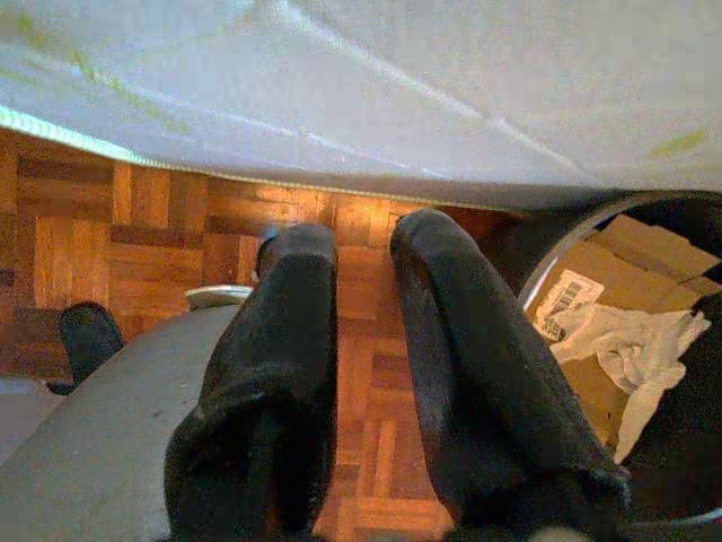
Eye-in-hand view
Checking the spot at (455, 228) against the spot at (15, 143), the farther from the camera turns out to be the spot at (15, 143).
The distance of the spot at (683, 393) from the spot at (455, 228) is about 50.3 centimeters.
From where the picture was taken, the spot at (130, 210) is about 62.6 centimeters away.
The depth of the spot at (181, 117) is 27.3 centimeters.
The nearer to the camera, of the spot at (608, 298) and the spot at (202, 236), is the spot at (608, 298).
